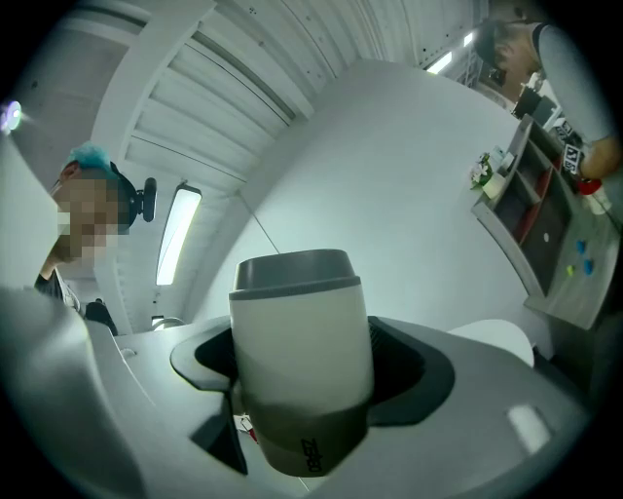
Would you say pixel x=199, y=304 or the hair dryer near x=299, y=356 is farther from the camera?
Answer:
pixel x=199, y=304
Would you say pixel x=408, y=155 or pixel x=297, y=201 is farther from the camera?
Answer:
pixel x=297, y=201
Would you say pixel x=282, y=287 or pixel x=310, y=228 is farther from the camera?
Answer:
pixel x=310, y=228
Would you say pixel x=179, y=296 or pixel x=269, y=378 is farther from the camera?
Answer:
pixel x=179, y=296
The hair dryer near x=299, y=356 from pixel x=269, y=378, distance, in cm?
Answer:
2.5
